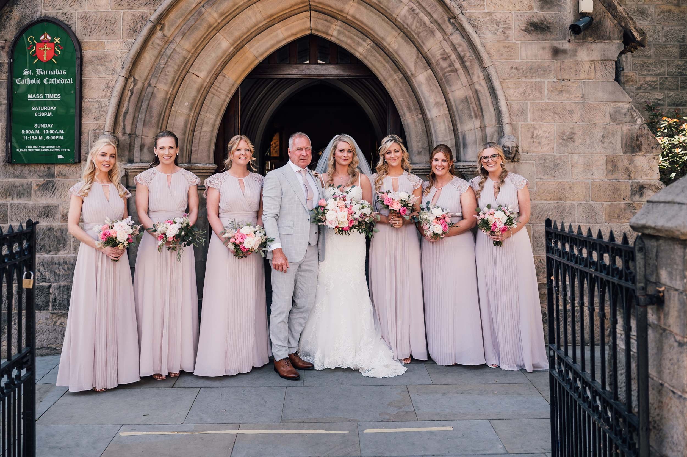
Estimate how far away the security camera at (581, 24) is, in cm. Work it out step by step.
Endpoints: (570, 31), (593, 18)
Actual size ≈ 26.0 cm
Size in pixels = √((593 - 570)² + (31 - 18)²) = 26 px
Focal length ≈ 530 px
Distance from the camera = focal length × actual size / size in pixels = 530 × 26.0 / 26 = 530.0 cm
